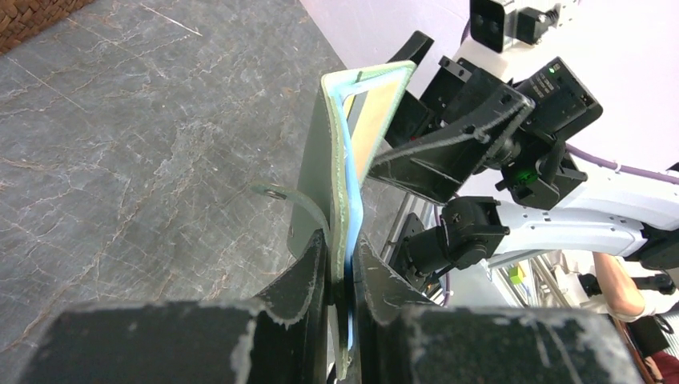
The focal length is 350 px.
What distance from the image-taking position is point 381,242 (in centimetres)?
51.9

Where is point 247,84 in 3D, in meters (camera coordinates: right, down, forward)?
(-0.124, -0.139, 0.440)

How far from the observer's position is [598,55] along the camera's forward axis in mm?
595

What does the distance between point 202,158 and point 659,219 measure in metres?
0.54

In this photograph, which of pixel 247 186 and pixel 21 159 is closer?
pixel 21 159

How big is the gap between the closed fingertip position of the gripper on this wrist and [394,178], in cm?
11.9

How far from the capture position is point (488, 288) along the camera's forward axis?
772 mm

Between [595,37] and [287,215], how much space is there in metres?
0.60

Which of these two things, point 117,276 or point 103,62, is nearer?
point 117,276

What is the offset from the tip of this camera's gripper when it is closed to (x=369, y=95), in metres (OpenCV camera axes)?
(0.014, -0.067, 0.021)

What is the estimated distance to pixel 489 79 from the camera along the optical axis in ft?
0.88

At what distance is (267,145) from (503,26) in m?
0.27

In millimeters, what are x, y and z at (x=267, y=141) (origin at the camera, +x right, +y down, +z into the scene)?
(-94, -63, 420)

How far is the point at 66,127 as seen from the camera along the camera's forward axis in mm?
252

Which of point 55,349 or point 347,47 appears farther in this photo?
point 347,47

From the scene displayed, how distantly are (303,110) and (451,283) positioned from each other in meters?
0.41

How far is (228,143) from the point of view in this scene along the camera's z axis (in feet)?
1.21

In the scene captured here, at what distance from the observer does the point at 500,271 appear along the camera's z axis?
0.89 meters

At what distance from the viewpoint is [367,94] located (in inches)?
6.64

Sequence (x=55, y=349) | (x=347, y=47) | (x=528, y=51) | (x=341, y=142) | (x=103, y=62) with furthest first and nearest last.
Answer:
(x=347, y=47) → (x=103, y=62) → (x=528, y=51) → (x=341, y=142) → (x=55, y=349)

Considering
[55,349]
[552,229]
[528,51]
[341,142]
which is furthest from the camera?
[552,229]

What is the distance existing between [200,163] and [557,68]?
1.104 ft

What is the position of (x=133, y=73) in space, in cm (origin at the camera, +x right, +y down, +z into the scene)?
(-19.5, -11.1, 31.6)

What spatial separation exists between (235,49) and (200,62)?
0.07 meters

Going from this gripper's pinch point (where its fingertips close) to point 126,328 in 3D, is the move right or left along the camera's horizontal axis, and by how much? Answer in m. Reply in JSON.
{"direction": "left", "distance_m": 0.019}

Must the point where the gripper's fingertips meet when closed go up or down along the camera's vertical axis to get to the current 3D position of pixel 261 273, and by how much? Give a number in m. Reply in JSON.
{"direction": "down", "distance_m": 0.058}

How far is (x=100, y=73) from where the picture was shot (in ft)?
0.95
